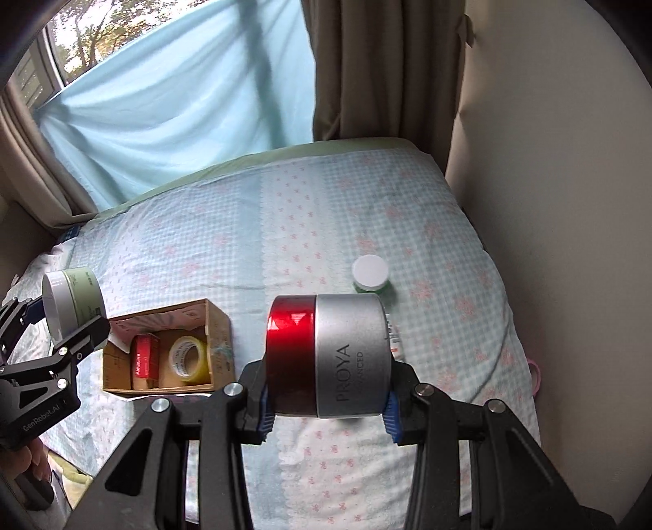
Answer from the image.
I wonder if the surface at [375, 118] is further away from the camera than the surface at [247, 142].
=> no
Tell me which of the surface at [258, 368] and the surface at [454, 82] sits nearer to the lens. Answer in a sentence.
=> Of the two, the surface at [258, 368] and the surface at [454, 82], the one nearest the camera is the surface at [258, 368].
how much farther is the surface at [117, 283] compared to the surface at [270, 388]
Answer in a sentence.
=> The surface at [117, 283] is more remote from the camera than the surface at [270, 388] by 496 mm.
